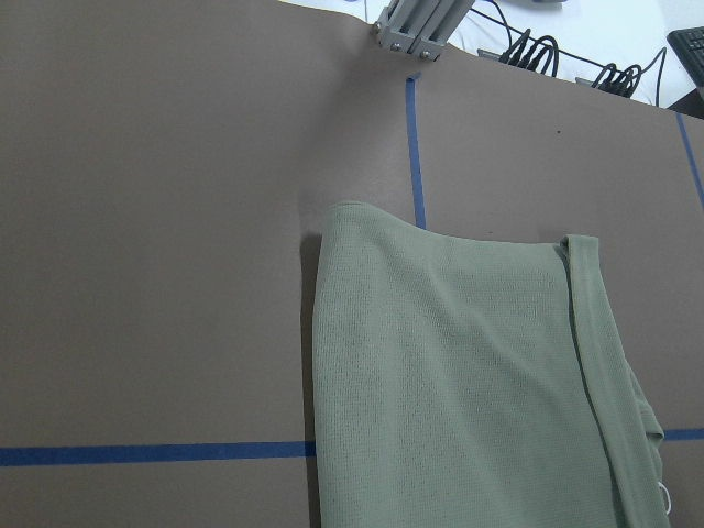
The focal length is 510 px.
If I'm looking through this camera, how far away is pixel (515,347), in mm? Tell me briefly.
Approximately 442 mm.

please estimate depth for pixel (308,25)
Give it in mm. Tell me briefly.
About 487 mm.

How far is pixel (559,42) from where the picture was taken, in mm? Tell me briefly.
The camera is 783 mm from pixel (559,42).

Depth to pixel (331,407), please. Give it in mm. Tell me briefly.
About 359 mm from the camera.

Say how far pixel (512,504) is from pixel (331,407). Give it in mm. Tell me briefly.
Roughly 162 mm.

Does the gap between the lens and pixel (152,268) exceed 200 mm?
yes

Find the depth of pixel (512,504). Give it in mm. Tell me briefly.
I'd estimate 390 mm.

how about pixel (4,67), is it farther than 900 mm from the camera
no

